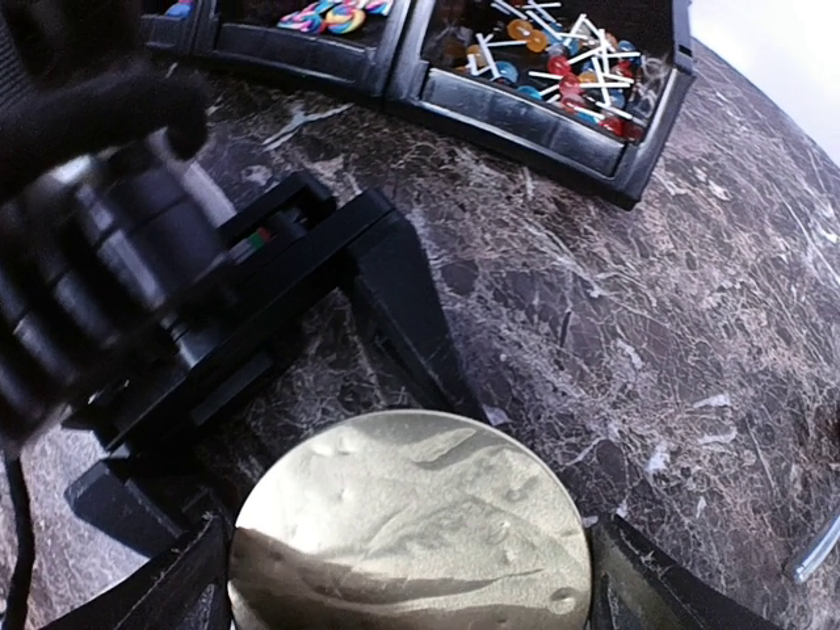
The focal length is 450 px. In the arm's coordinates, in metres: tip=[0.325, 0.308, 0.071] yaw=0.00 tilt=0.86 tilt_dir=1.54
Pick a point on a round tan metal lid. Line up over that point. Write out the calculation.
Round tan metal lid: pixel (403, 519)
Spot straight below the gripper: (408, 543)
Offset right in the picture ≈ -0.001 m
Offset up in the picture ≈ 0.006 m
Picture right, in the arm's axes = (cos(yaw), sin(yaw)) = (cos(0.00), sin(0.00)) = (1.000, 0.000)
Picture up, in the arm's axes = (-sin(yaw), cos(yaw)) = (0.000, 1.000)
Move = offset right · picture right + offset up · picture up = -0.001 · (1.000, 0.000) + 0.006 · (0.000, 1.000) = (-0.001, 0.006) m
Goal = tip + move = (0.325, 0.308) + (-0.001, 0.006) = (0.324, 0.314) m
Length of the move = √((-0.001)² + 0.006²) = 0.006 m
Lined up already (within 0.02 m)? 0.006 < 0.02, so yes
